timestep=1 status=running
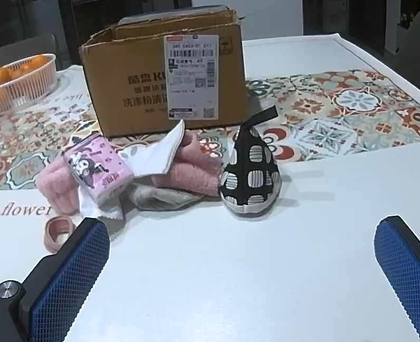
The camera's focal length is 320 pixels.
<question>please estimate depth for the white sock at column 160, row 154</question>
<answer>Depth: 35.4 centimetres.</answer>
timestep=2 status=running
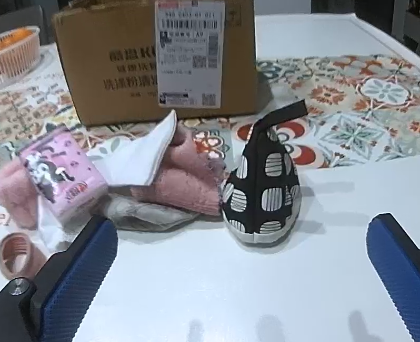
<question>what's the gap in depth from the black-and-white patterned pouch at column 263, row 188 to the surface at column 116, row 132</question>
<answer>The surface at column 116, row 132 is 16.3 centimetres farther back.</answer>
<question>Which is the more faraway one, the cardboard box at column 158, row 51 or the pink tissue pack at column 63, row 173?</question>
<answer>My answer is the cardboard box.</answer>
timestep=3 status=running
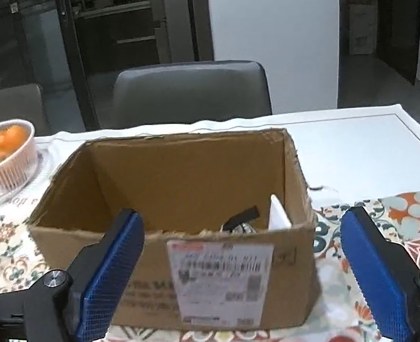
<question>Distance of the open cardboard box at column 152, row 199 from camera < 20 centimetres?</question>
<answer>nope</answer>
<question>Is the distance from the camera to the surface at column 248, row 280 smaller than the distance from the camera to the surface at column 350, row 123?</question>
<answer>yep</answer>
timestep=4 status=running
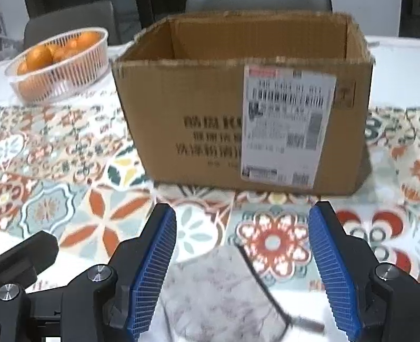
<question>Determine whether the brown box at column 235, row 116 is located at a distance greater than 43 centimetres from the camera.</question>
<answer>nope</answer>
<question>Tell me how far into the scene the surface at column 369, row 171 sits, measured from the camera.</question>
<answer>33.2 centimetres or so.</answer>
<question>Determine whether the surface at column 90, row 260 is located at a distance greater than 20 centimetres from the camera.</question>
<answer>yep</answer>
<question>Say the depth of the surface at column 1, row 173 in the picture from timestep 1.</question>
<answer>Looks like 45.3 centimetres.</answer>
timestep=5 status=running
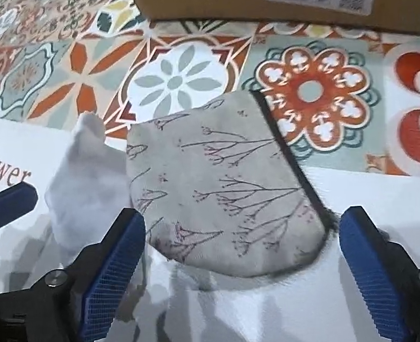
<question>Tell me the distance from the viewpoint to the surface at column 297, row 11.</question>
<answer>Roughly 19.4 centimetres from the viewpoint.</answer>
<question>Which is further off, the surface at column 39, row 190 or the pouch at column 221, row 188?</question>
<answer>The surface at column 39, row 190 lies farther out.</answer>
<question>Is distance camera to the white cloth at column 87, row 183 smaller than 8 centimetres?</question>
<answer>nope</answer>
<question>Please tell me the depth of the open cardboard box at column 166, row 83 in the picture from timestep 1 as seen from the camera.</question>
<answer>That's 43.3 centimetres.</answer>
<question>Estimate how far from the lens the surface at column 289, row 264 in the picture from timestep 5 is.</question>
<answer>Around 13.4 centimetres.</answer>
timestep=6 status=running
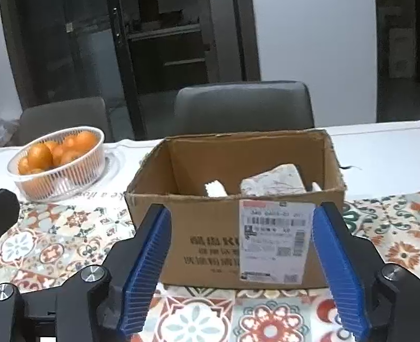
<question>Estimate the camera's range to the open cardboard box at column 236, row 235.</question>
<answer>Approximately 33.6 centimetres.</answer>
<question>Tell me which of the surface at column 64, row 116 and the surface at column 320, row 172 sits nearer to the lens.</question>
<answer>That would be the surface at column 320, row 172.</answer>
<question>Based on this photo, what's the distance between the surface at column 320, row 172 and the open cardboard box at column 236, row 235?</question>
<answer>Approximately 16.9 centimetres.</answer>
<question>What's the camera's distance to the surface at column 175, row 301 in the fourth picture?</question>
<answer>About 23.6 centimetres from the camera.</answer>
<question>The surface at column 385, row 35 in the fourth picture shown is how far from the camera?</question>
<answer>Maybe 127.3 centimetres.</answer>
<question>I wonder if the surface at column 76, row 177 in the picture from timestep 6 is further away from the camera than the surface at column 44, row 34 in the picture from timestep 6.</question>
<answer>nope</answer>
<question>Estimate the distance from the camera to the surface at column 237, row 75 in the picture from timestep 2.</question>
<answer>I'd say 34.5 centimetres.</answer>
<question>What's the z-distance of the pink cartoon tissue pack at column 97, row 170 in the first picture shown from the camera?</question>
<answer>Maybe 32.7 centimetres.</answer>
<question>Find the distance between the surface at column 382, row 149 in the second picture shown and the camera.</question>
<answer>Maybe 30.7 centimetres.</answer>
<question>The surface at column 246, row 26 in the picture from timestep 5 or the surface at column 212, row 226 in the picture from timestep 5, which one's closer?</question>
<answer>That would be the surface at column 212, row 226 in the picture from timestep 5.</answer>
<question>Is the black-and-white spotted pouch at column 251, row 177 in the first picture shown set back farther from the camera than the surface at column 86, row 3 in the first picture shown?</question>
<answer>nope</answer>
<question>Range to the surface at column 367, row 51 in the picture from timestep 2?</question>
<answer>Approximately 51.5 centimetres.</answer>
